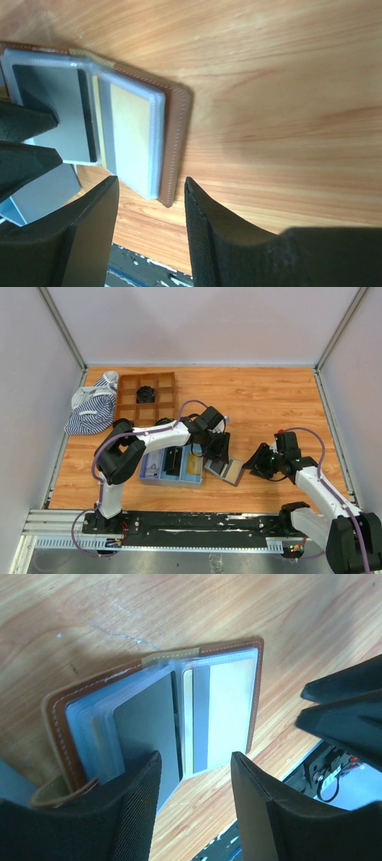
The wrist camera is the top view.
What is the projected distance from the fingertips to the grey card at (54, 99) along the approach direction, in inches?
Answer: 3.0
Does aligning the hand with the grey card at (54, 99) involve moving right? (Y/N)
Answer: N.
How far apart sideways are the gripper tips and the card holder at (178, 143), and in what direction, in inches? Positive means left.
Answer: -0.7
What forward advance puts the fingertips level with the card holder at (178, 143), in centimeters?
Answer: 3.4
